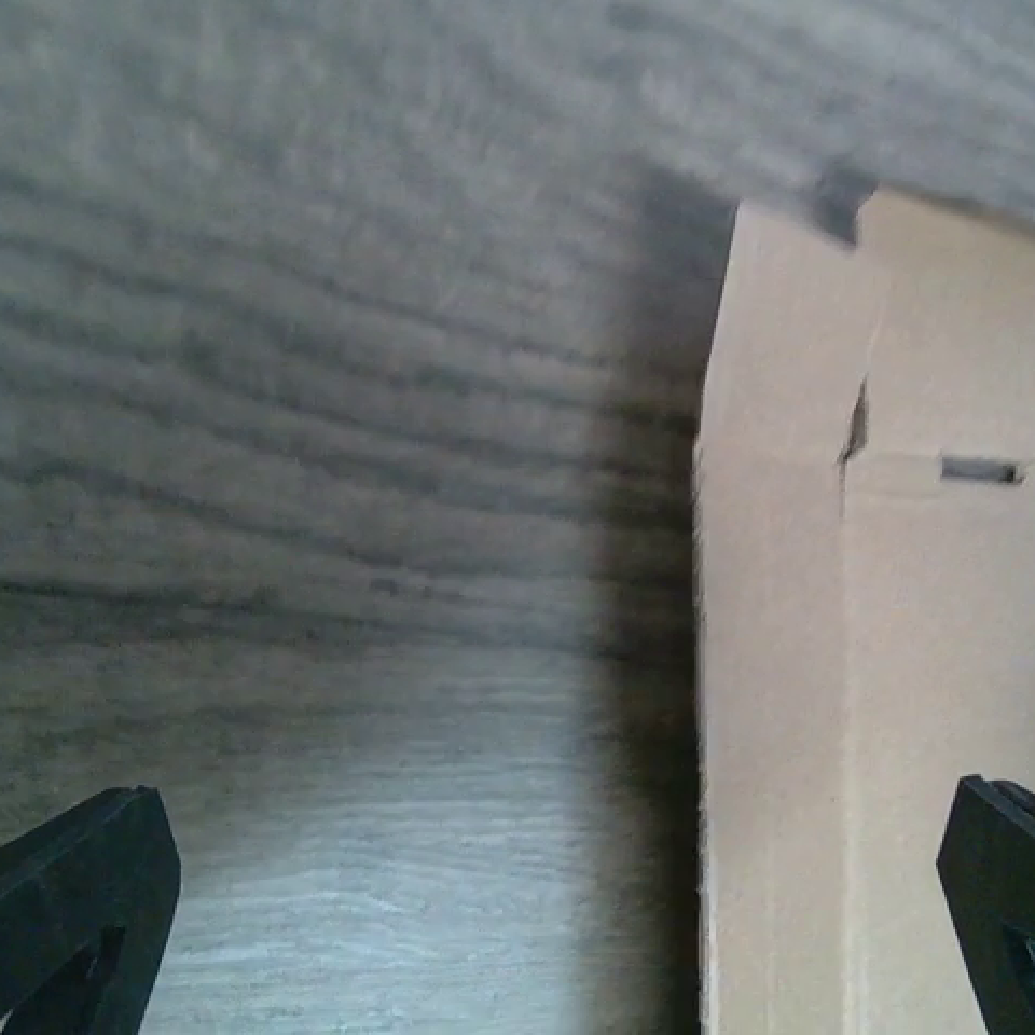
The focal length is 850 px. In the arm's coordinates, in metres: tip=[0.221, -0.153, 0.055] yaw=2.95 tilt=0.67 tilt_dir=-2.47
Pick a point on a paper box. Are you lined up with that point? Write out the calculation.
Paper box: at (949, 594)
Going straight down, the gripper lands at: (428, 754)
Error right in the image ≈ 0.124 m
Error up in the image ≈ 0.023 m
Image right, in the arm's axes = (cos(yaw), sin(yaw)) = (cos(2.95), sin(2.95)) = (-0.982, 0.190)
Image up, in the arm's axes = (-sin(yaw), cos(yaw)) = (-0.190, -0.982)
Move = error right × image right + error up × image up = 0.124 × (-0.982, 0.190) + 0.023 × (-0.190, -0.982) = (-0.126, 0.001) m
New position = tip + move = (0.221, -0.153) + (-0.126, 0.001) = (0.095, -0.152) m
Length of the move = √((-0.126)² + 0.001²) = 0.126 m
Lined up (within 0.02 m)? 0.126 ≥ 0.02, so no
